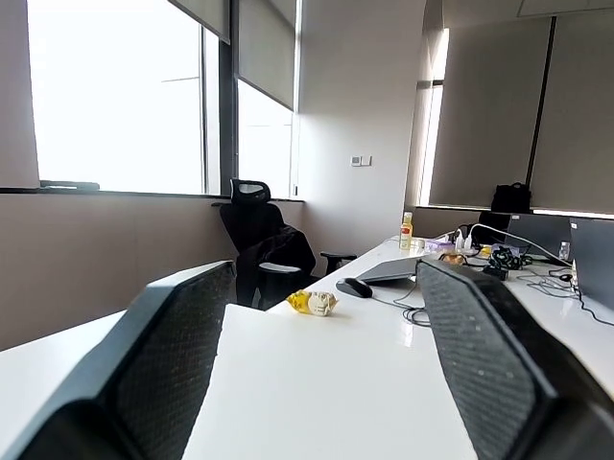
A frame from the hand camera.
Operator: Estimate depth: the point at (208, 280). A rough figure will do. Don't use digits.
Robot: Eight centimetres
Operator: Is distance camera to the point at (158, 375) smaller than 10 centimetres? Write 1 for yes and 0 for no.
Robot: 1
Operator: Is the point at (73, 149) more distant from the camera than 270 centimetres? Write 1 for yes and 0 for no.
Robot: 0
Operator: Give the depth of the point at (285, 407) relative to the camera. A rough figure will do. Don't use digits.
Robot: Thirty-four centimetres
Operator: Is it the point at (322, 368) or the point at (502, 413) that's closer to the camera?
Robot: The point at (502, 413)
